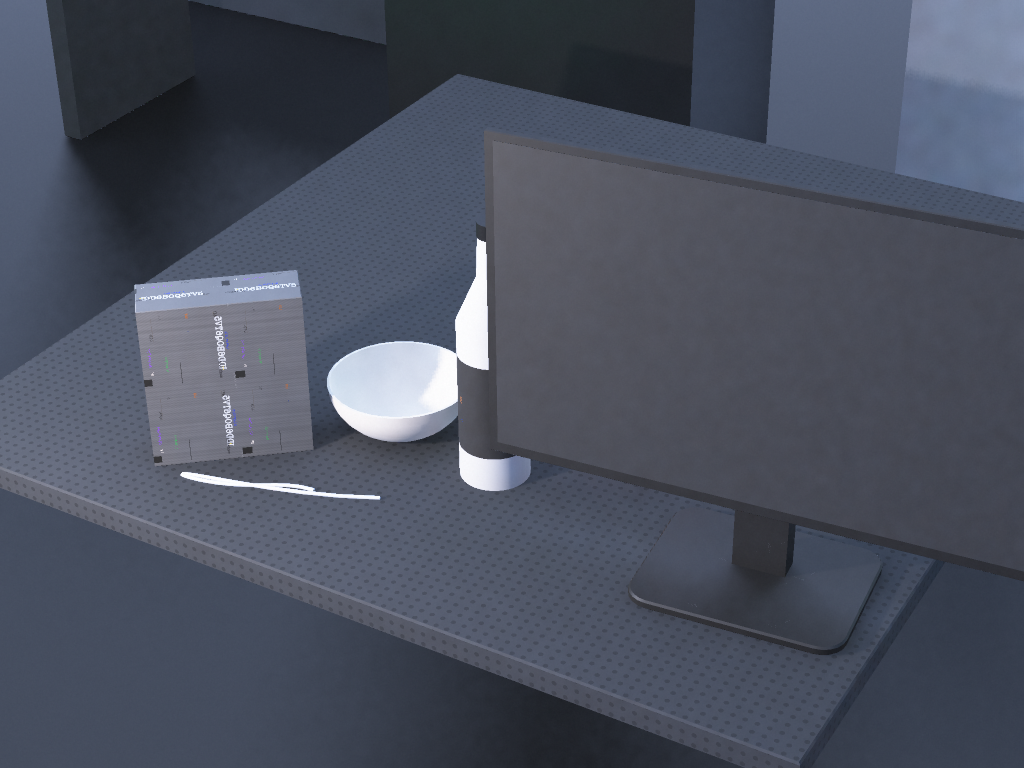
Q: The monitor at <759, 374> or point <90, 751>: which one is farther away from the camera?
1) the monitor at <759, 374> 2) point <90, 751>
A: 2
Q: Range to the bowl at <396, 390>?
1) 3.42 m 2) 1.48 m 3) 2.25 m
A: 3
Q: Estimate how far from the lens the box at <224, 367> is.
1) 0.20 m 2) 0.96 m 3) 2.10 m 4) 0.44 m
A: 3
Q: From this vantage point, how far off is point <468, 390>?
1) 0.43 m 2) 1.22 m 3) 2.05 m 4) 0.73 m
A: 3
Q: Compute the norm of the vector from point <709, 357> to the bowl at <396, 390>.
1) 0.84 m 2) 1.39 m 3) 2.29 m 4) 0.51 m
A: 4
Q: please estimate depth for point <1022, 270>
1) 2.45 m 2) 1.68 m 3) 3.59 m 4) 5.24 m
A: 2
